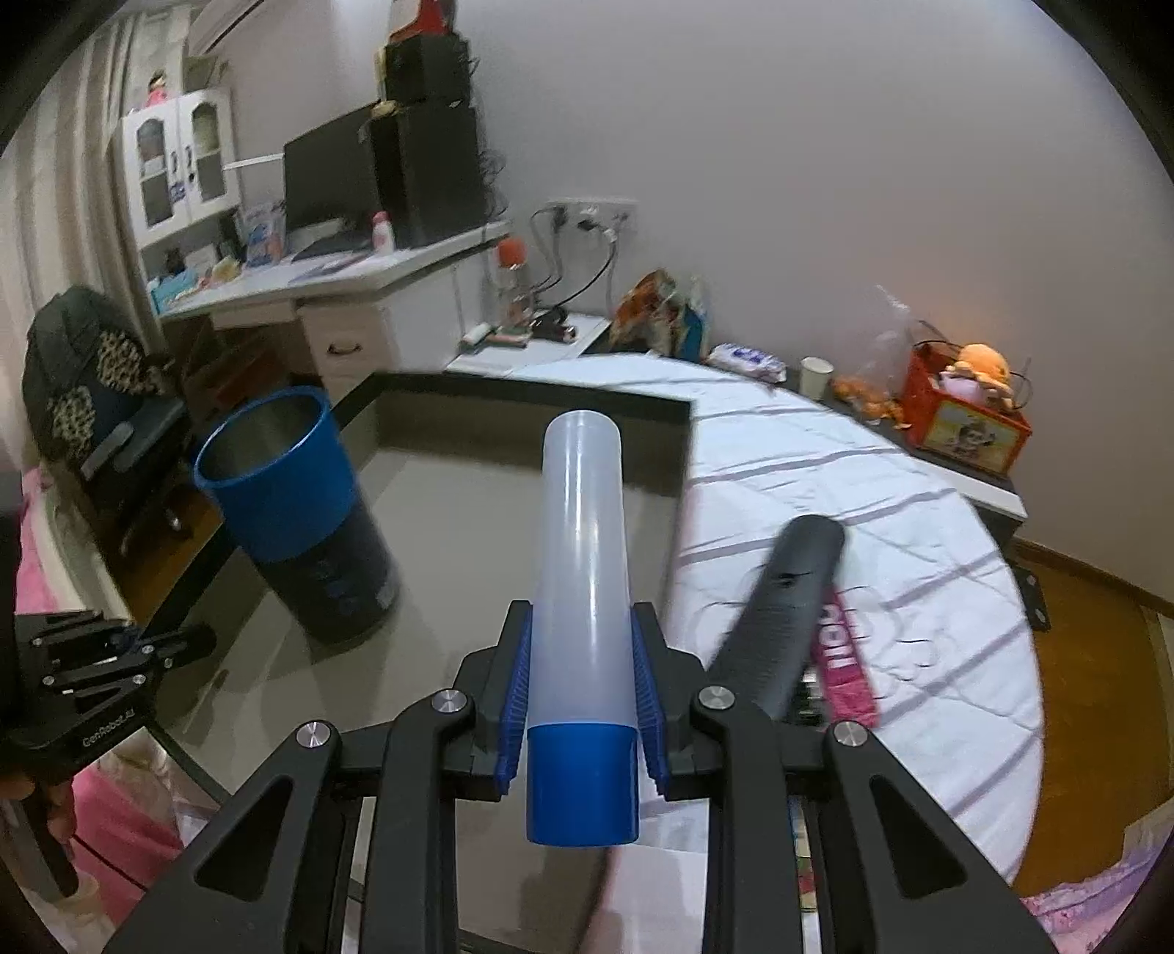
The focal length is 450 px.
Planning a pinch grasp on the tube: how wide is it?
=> It's about 25 millimetres across.
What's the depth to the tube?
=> Around 114 millimetres.
